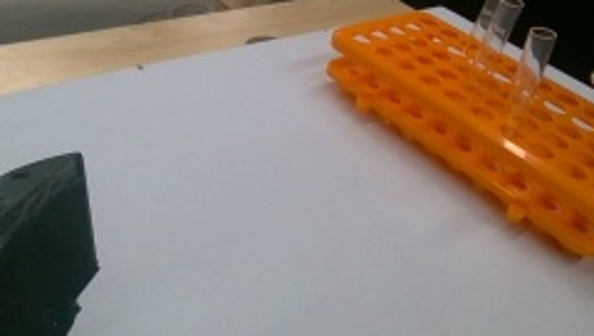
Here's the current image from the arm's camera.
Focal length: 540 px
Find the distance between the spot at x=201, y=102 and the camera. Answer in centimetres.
Roughly 39.2 cm.
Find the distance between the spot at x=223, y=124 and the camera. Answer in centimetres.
Roughly 37.6 cm.
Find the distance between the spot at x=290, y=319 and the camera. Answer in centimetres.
Roughly 26.2 cm.
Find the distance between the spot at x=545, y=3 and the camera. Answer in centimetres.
Roughly 114.9 cm.
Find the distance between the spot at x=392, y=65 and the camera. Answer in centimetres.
Roughly 39.1 cm.
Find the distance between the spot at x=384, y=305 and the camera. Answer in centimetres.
Roughly 28.1 cm.
